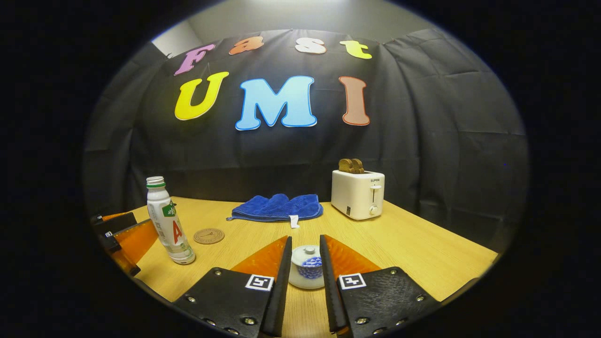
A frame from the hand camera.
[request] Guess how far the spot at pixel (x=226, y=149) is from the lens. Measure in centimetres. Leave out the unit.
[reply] 45.2
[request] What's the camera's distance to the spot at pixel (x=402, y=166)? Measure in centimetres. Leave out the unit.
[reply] 47.4
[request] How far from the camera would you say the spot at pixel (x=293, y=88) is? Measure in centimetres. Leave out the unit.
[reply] 46.0
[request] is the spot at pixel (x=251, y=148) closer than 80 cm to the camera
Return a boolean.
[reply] True
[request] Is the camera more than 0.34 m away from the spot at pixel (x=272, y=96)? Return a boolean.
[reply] True
